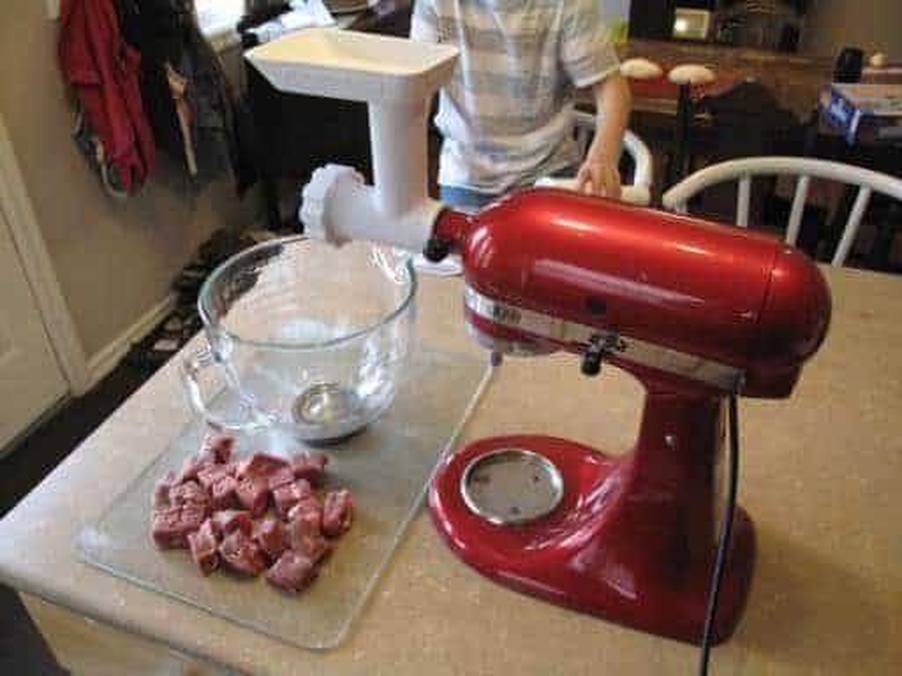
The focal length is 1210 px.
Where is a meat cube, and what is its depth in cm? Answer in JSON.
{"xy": [205, 548], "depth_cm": 111.4}
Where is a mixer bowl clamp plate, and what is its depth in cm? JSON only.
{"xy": [511, 486], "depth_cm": 118.3}
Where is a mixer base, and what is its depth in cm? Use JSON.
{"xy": [613, 527], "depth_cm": 108.9}
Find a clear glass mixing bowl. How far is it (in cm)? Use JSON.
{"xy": [303, 338], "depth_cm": 133.9}
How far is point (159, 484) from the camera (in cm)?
119.2
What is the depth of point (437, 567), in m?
1.126
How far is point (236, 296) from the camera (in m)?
1.302
